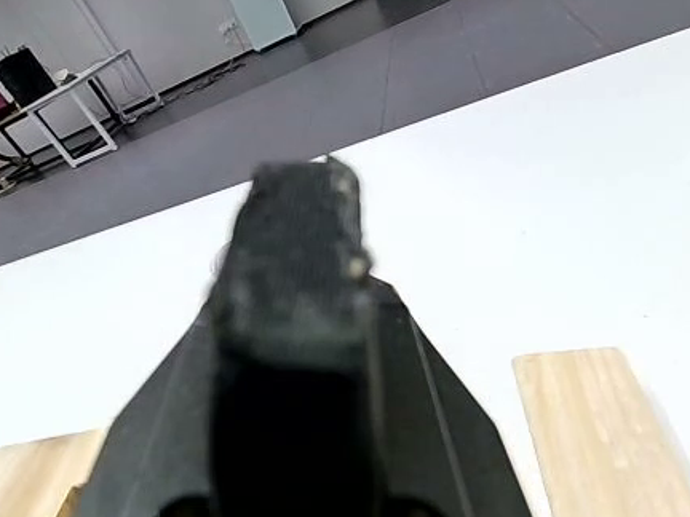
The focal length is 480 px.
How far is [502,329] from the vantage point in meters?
0.217

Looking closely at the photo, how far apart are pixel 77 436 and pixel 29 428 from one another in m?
0.094

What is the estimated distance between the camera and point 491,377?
0.200 metres

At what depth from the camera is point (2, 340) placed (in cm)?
42.8

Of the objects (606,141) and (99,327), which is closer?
(606,141)

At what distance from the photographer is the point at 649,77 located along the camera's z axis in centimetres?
33.1

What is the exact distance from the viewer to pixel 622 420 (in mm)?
158

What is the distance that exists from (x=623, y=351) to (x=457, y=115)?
263 mm

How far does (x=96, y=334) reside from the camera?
36.4 centimetres

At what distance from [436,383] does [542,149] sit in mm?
281

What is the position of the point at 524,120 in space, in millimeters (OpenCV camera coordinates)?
(127, -99, 352)

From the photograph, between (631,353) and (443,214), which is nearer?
(631,353)

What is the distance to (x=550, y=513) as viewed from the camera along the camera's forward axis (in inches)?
6.02

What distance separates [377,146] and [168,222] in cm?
22.7

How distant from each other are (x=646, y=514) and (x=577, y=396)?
0.129ft

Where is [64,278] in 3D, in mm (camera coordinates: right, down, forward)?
(-289, 21, 480)

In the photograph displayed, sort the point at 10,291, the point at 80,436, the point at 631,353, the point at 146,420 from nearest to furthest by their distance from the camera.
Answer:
the point at 146,420
the point at 631,353
the point at 80,436
the point at 10,291

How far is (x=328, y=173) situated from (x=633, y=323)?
0.165 meters

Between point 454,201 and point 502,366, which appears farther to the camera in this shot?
point 454,201

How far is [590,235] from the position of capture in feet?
0.792

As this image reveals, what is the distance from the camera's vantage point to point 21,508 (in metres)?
0.214

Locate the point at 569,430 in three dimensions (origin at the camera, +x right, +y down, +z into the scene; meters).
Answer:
(0.071, 0.055, 0.162)

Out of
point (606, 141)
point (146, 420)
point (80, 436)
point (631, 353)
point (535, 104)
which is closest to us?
point (146, 420)
